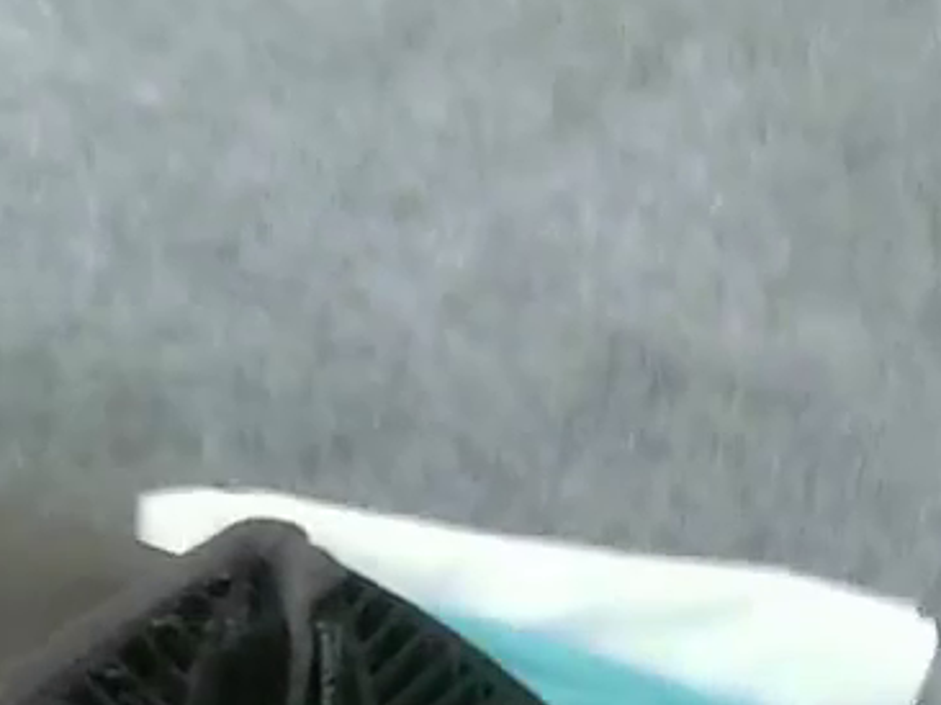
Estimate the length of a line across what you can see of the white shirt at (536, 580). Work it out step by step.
Physical span: about 16.5 cm
Edge pixels: (192, 486), (921, 685)
Span in pixels = sqrt((921 - 192)^2 + (685 - 486)^2) = 756 px
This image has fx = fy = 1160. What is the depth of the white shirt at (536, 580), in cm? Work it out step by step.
Depth = focal length * physical span / span in pixels = 1160 * 16.5 / 756 = 25.3 cm
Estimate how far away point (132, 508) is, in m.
0.25
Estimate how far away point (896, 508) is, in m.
0.29
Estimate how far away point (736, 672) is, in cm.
25.3
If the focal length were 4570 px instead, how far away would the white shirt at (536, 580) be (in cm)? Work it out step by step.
Depth = focal length * physical span / span in pixels = 4570 * 16.5 / 756 = 99.7 cm
